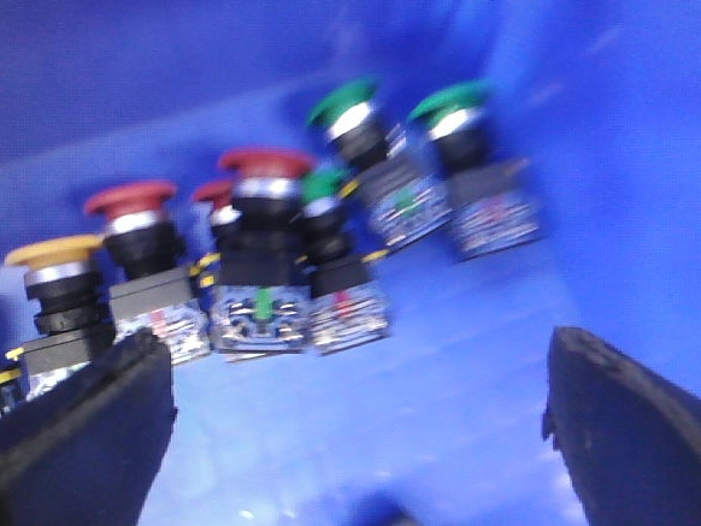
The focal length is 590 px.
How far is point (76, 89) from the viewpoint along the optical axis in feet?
0.759

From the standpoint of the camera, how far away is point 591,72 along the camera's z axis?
203 mm

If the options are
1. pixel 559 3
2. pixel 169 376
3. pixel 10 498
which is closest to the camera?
pixel 10 498

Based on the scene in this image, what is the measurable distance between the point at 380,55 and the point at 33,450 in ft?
0.846

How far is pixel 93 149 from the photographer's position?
0.276 meters

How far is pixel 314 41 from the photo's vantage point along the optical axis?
259 millimetres

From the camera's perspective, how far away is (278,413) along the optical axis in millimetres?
268

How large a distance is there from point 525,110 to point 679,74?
8.5cm

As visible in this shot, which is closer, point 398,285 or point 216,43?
point 216,43

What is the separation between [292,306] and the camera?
22.1cm

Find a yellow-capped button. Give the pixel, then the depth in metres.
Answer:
(52, 252), 0.234 metres

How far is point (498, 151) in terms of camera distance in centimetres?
27.9

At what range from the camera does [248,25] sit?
0.230m

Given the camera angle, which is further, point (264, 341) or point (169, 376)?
point (264, 341)

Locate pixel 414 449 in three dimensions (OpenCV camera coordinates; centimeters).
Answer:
(2.9, 8.3, 26.9)

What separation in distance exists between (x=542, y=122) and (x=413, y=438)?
0.489 feet

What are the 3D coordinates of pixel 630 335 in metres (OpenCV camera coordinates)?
(0.113, 0.029, 0.242)

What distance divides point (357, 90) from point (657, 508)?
0.212m
